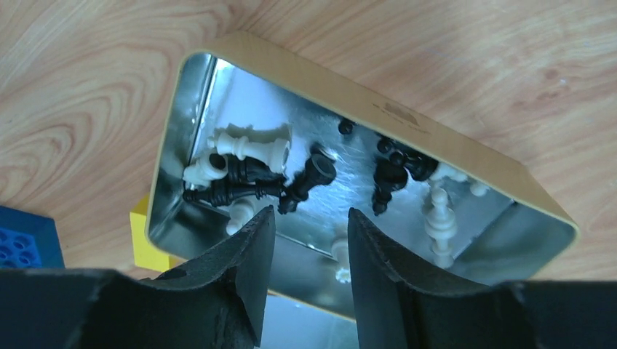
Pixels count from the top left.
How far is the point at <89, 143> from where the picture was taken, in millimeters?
approx. 198 mm
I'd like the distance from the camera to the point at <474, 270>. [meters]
approx. 0.197 m
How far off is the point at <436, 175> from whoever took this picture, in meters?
approx. 0.170 m
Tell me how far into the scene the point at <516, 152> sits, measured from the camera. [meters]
approx. 0.176 m
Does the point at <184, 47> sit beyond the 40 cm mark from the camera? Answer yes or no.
no
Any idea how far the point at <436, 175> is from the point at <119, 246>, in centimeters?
approx. 23.8 cm
